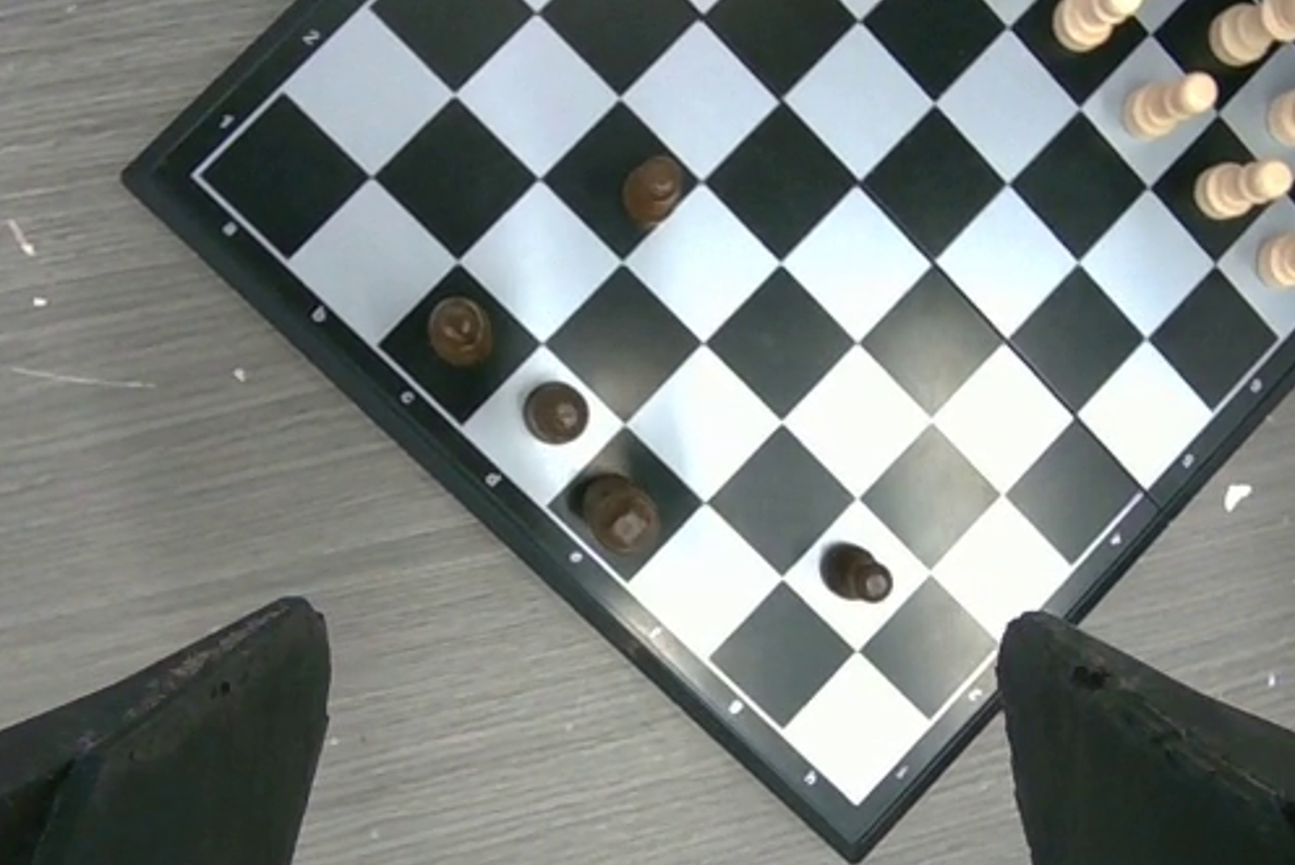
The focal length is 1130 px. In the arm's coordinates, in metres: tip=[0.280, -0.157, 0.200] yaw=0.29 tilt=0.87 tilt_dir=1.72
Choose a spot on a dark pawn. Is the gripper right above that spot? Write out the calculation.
Dark pawn: at (860, 581)
Going straight down, the gripper lands at: (571, 545)
Offset right in the picture ~ 0.075 m
Offset up in the picture ~ -0.010 m
Picture right, in the arm's axes = (cos(yaw), sin(yaw)) = (cos(0.29), sin(0.29)) = (0.958, 0.286)
Picture up, in the arm's axes = (-sin(yaw), cos(yaw)) = (-0.286, 0.958)
Move = offset right * picture right + offset up * picture up = 0.075 * (0.958, 0.286) + (-0.010) * (-0.286, 0.958) = (0.075, 0.012) m
Goal = tip + move = (0.280, -0.157) + (0.075, 0.012) = (0.355, -0.145) m
Distance to move = sqrt(0.075**2 + 0.012**2) = 0.076 m
Lined up (within 0.02 m)? 0.076 >= 0.02, so no
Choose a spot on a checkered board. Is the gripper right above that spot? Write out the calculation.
Checkered board: at (936, 351)
Going straight down, the gripper lands at: (571, 545)
Offset right in the picture ~ 0.105 m
Offset up in the picture ~ 0.054 m
Picture right, in the arm's axes = (cos(yaw), sin(yaw)) = (cos(0.29), sin(0.29)) = (0.958, 0.286)
Picture up, in the arm's axes = (-sin(yaw), cos(yaw)) = (-0.286, 0.958)
Move = offset right * picture right + offset up * picture up = 0.105 * (0.958, 0.286) + 0.054 * (-0.286, 0.958) = (0.085, 0.082) m
Goal = tip + move = (0.280, -0.157) + (0.085, 0.082) = (0.365, -0.075) m
Distance to move = sqrt(0.085**2 + 0.082**2) = 0.118 m
Lined up (within 0.02 m)? 0.118 >= 0.02, so no
